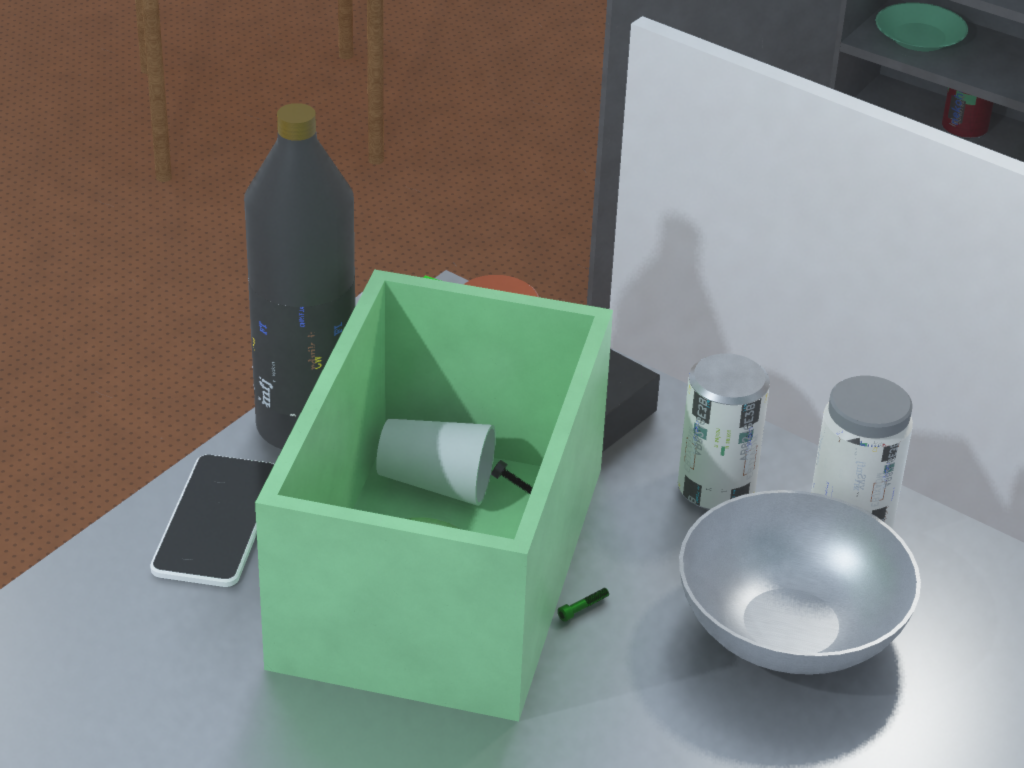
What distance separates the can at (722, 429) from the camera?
~1.76 m.
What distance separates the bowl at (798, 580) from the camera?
~1.75 m.
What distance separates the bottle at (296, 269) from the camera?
~1.74 m.
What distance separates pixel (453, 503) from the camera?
~1.81 m.
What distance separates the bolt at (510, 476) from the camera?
~1.81 m.
